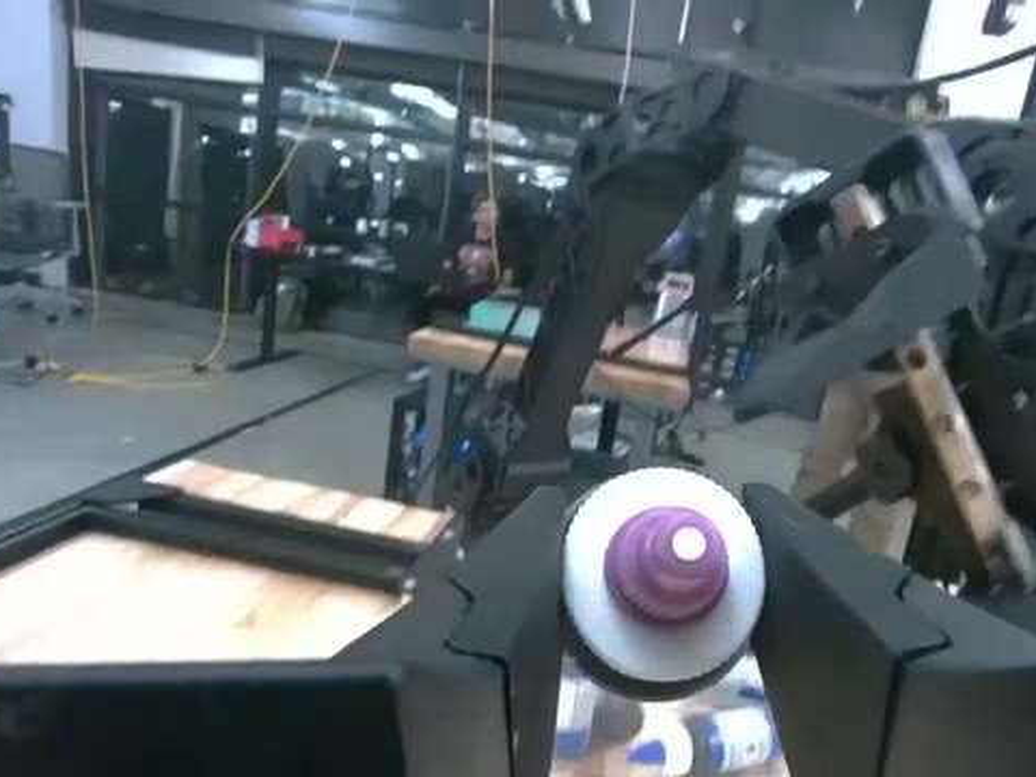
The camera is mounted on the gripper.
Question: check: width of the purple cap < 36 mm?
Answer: Yes.

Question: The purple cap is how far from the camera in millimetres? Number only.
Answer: 83

